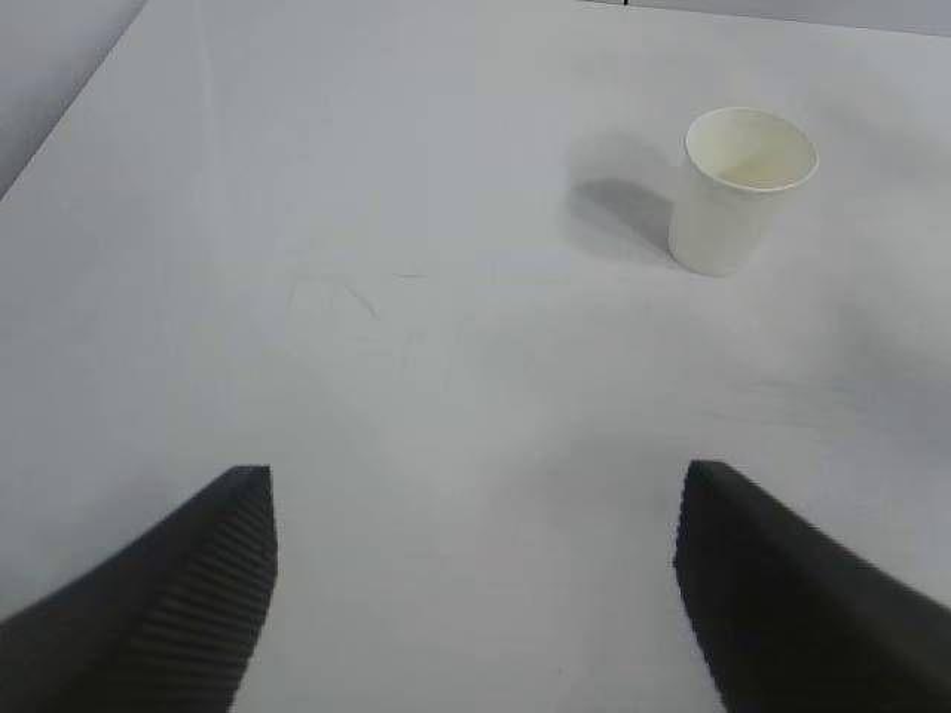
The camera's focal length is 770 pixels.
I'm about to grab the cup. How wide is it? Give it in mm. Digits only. 62
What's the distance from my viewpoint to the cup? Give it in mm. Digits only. 465
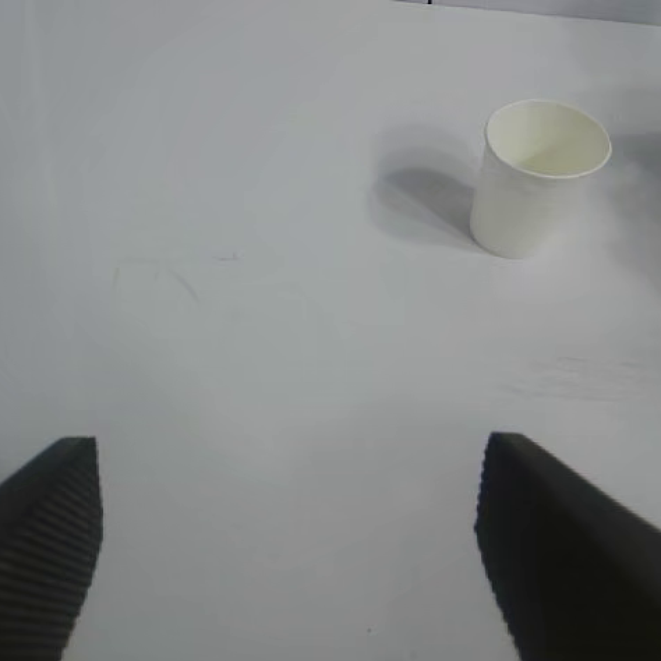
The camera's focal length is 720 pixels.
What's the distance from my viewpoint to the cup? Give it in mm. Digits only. 464
